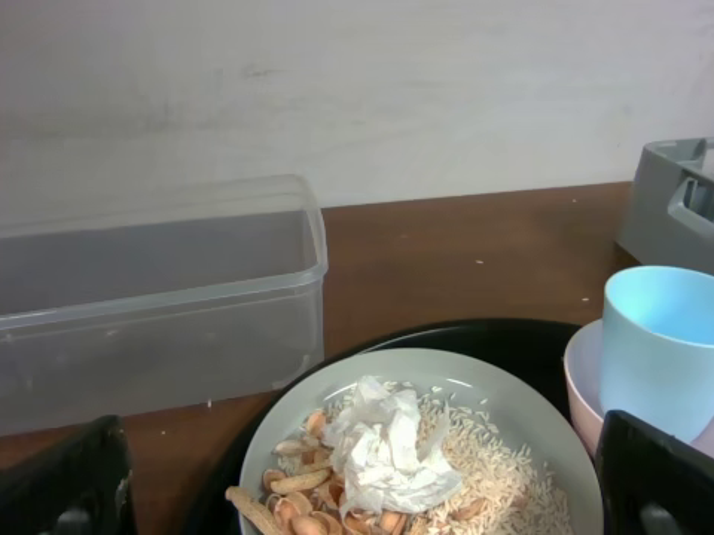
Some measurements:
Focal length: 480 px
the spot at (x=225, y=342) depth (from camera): 12.1 in
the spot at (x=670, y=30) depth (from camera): 21.8 in
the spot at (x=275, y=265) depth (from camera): 18.7 in
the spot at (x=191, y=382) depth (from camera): 12.7 in
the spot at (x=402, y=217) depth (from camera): 22.8 in
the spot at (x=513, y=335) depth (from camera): 14.2 in
